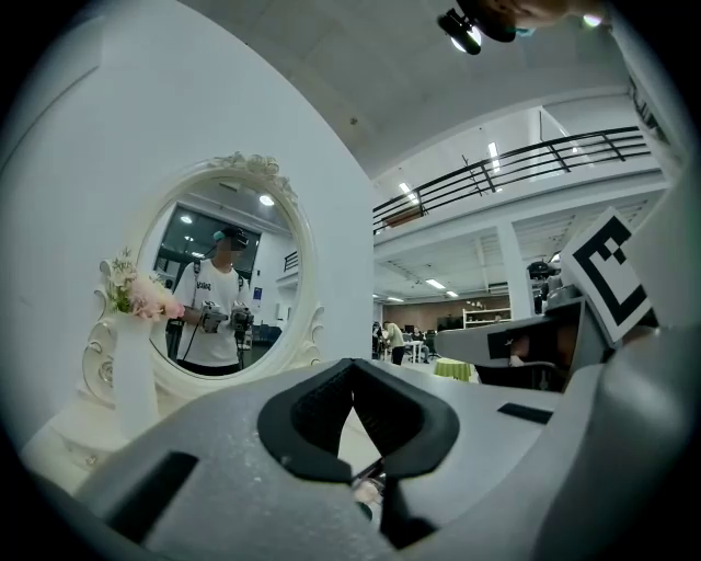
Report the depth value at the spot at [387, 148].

3497 mm.

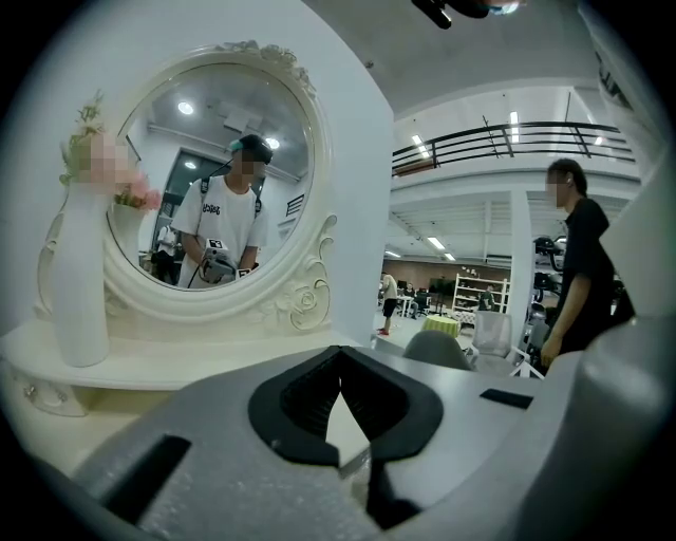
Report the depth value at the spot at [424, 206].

2533 mm.

